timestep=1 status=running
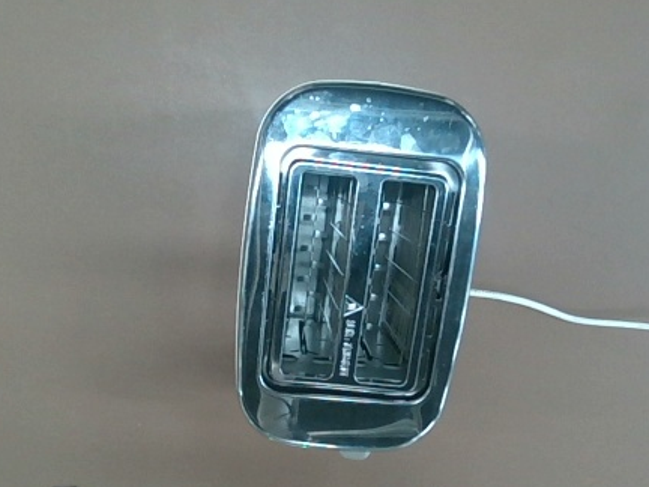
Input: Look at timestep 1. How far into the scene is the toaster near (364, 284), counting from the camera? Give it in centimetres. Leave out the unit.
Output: 39.3
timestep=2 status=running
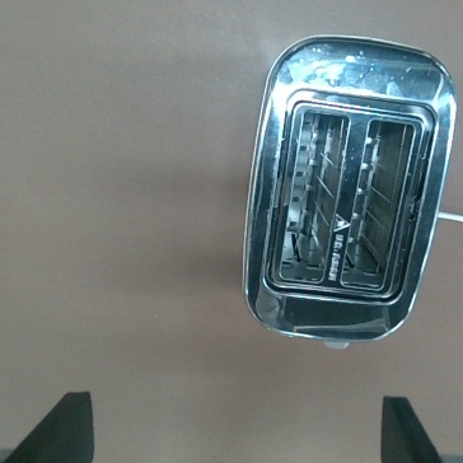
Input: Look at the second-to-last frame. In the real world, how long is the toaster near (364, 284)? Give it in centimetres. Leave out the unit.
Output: 24.8
